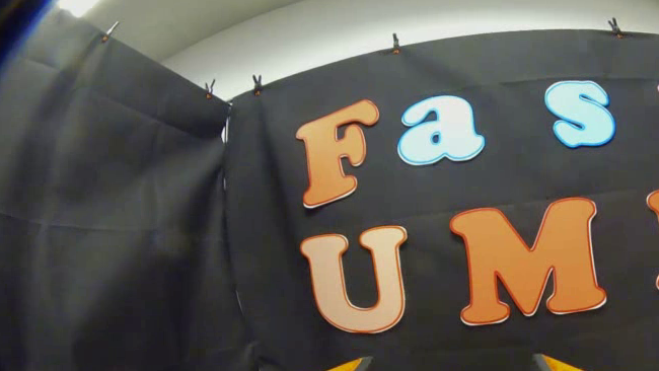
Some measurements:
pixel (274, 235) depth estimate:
110.2 centimetres
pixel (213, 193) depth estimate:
116.4 centimetres
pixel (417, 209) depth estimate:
80.9 centimetres
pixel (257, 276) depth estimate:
106.9 centimetres
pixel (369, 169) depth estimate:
93.3 centimetres
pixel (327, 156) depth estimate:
103.7 centimetres
